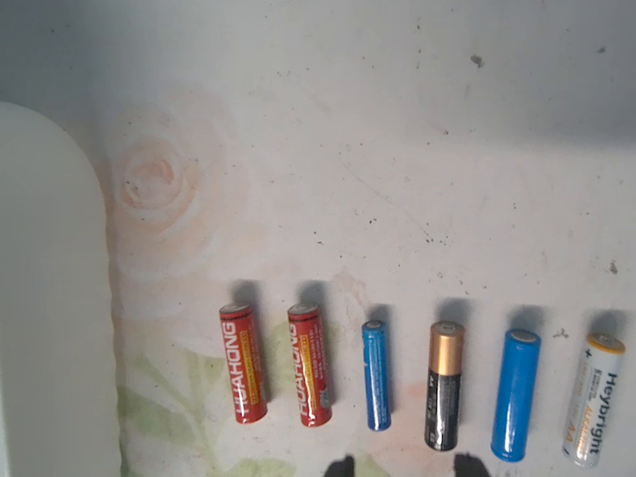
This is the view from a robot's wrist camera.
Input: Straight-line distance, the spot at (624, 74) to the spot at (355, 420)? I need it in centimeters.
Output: 17.1
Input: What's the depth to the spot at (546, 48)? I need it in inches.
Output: 5.8
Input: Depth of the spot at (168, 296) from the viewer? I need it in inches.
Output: 8.4
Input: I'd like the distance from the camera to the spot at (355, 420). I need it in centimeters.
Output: 20.1
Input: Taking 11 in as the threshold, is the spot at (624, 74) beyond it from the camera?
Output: no
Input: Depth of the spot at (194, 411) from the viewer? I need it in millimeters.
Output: 223
